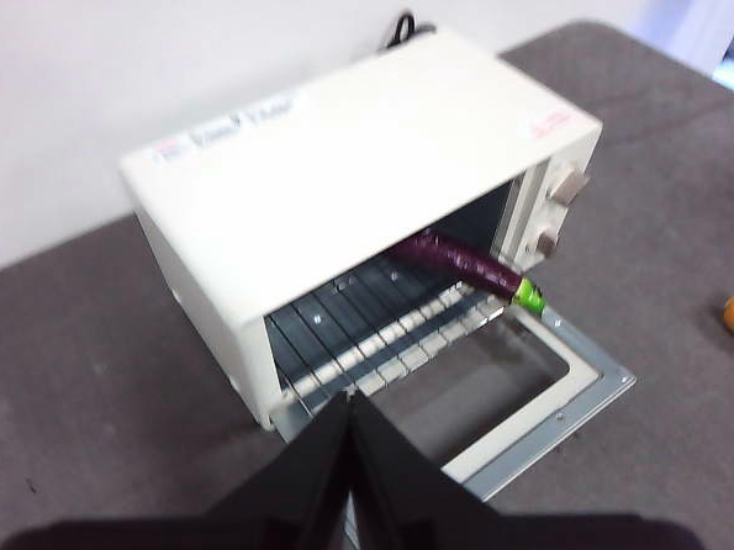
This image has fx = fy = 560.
What's the approach-axis offset to the eggplant from the fingertips? Roughly is fine. Spell it out.
forty centimetres

If you want to line up with the eggplant, is it a left or a right move?
right

